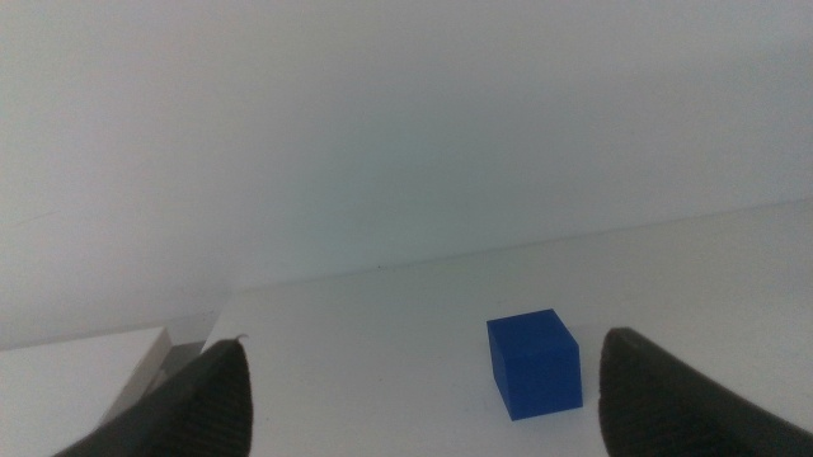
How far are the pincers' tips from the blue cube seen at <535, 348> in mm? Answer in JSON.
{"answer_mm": 274}

